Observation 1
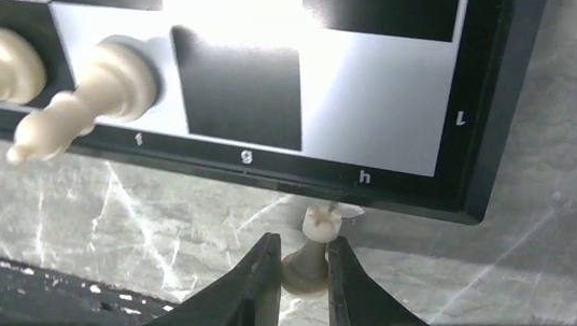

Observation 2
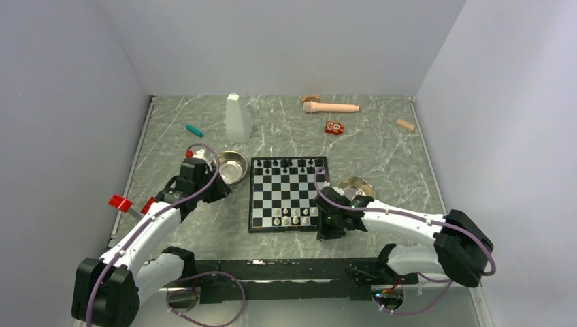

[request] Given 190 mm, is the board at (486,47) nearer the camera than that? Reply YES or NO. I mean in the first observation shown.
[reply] YES
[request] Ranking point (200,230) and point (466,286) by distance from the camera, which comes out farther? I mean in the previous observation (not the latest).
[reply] point (200,230)
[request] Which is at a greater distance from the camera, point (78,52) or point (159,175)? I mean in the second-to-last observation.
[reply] point (159,175)
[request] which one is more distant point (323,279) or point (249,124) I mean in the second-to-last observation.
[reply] point (323,279)
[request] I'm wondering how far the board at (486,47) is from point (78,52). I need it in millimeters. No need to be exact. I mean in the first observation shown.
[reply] approx. 98 mm
